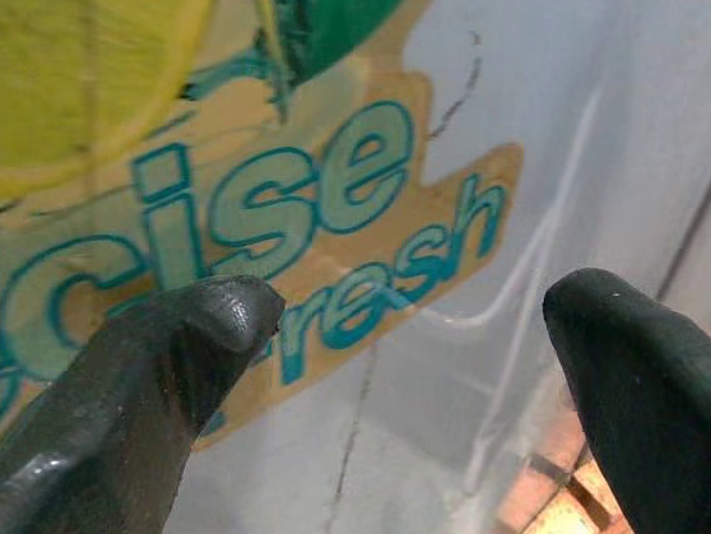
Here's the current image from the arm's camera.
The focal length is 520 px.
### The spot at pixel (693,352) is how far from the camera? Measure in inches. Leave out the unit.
2.6

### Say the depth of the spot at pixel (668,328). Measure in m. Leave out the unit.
0.072

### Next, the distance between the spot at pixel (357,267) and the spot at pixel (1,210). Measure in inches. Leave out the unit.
3.3

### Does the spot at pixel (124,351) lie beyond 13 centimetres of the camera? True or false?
False.

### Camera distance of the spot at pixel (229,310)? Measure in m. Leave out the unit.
0.082

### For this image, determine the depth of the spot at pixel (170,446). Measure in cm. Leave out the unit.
7.2

